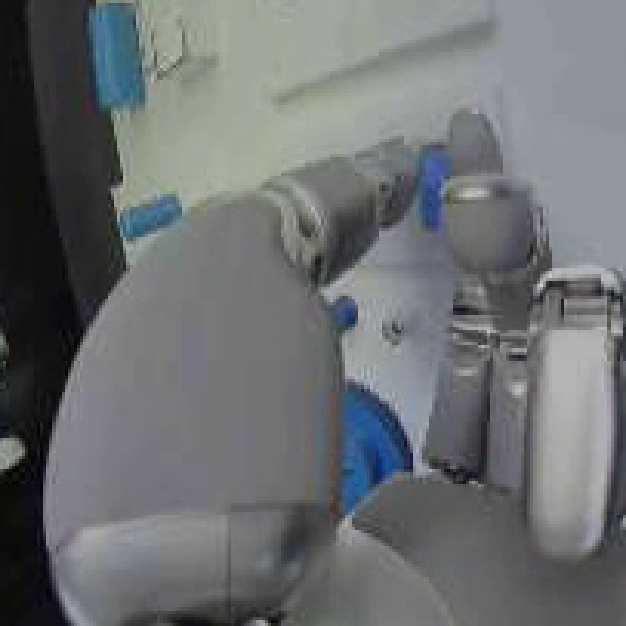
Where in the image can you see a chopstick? There isn't a chopstick in this view.
